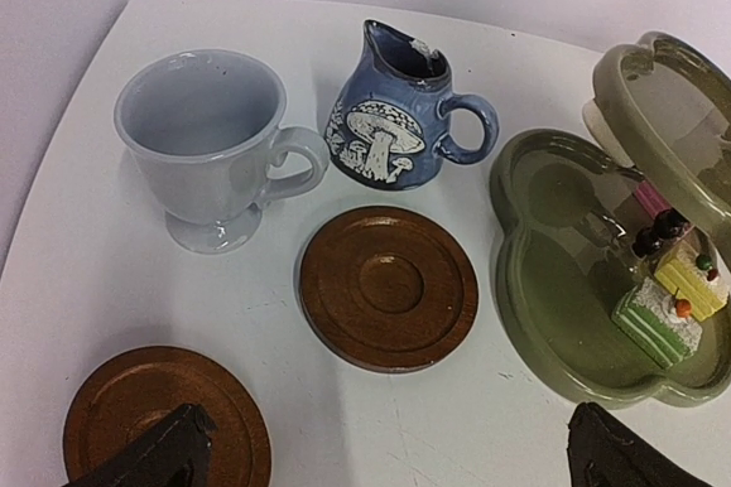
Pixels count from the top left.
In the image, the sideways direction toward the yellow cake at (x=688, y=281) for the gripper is right.
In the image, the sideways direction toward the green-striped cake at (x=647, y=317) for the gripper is right.
